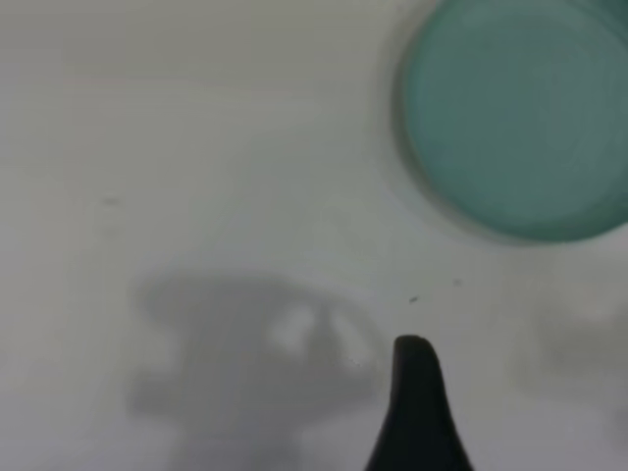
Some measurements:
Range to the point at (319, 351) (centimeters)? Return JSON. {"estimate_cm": 40.4}
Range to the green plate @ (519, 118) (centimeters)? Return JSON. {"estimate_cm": 43.2}
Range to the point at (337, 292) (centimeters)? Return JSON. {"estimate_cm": 40.9}
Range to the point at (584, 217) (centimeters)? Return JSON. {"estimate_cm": 42.5}
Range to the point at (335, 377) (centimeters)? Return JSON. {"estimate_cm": 40.3}
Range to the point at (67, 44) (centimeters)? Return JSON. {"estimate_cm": 40.9}
